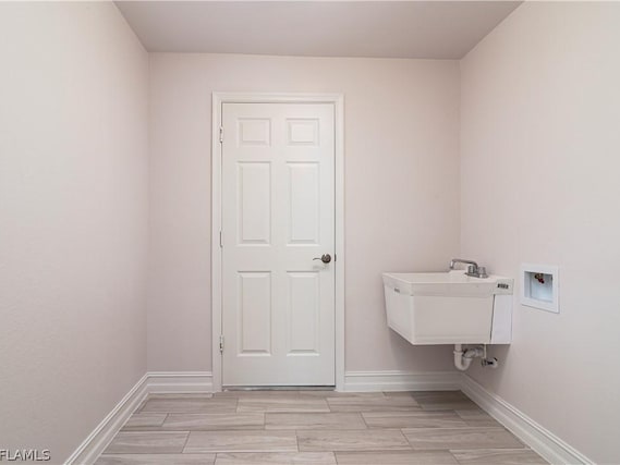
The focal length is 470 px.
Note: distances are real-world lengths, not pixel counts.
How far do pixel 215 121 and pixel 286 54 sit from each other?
689 millimetres

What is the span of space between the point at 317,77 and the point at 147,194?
146 centimetres

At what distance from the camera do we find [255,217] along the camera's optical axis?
3356mm

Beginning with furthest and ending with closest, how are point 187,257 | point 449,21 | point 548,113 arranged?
point 187,257 → point 449,21 → point 548,113

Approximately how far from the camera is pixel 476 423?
274 centimetres

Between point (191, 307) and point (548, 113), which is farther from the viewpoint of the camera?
point (191, 307)

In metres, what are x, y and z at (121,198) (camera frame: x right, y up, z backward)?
(-1.09, 0.20, -2.73)

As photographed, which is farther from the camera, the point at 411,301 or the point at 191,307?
the point at 191,307

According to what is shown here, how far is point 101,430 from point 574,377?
2.31 metres

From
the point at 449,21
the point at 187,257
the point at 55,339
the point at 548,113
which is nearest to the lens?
the point at 55,339

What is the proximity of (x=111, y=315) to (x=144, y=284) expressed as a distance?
657mm

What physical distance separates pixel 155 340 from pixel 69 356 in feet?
4.25

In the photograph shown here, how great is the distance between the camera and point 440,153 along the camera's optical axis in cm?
342

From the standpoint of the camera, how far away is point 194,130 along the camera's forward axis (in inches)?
131

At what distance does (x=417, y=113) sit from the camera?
11.2 ft

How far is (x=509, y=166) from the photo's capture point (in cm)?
271

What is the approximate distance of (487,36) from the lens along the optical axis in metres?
3.00

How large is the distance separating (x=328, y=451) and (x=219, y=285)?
4.61 feet

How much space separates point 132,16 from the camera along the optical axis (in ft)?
9.05

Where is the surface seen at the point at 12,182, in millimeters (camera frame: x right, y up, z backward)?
(-1001, 169, -1601)

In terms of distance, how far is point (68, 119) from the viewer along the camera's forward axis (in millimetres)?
2028

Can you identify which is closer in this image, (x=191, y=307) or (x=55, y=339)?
(x=55, y=339)

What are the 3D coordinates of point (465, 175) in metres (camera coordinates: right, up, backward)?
(1.12, 0.41, -3.33)
